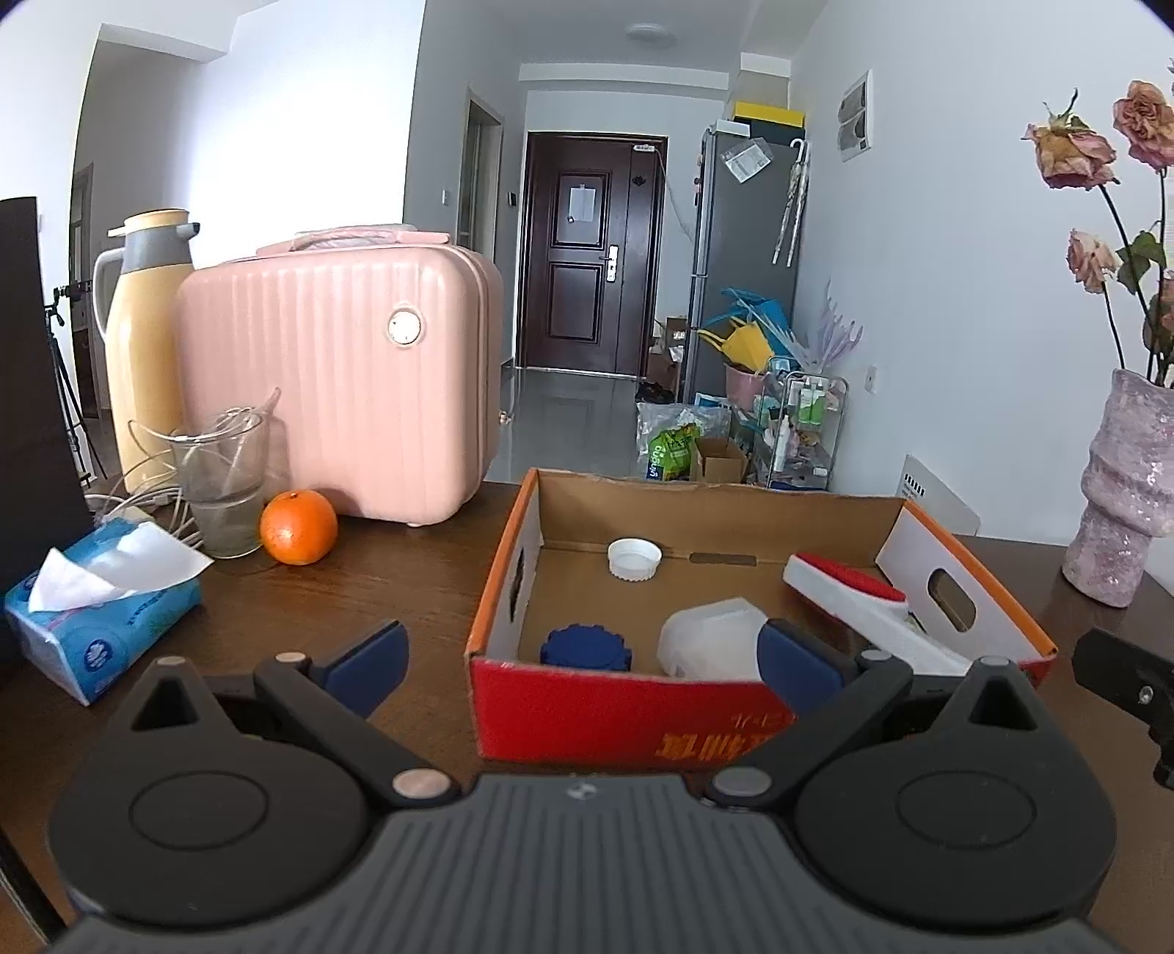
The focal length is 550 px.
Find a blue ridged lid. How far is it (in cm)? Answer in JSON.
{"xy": [588, 647], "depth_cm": 31.1}
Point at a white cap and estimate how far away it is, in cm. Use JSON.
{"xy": [634, 558], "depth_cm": 41.8}
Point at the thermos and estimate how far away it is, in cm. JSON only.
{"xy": [143, 331], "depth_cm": 40.8}
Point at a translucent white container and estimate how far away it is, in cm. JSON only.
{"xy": [707, 636], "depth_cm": 28.8}
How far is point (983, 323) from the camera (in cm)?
96.9
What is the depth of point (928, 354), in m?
1.246
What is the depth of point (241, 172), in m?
2.241
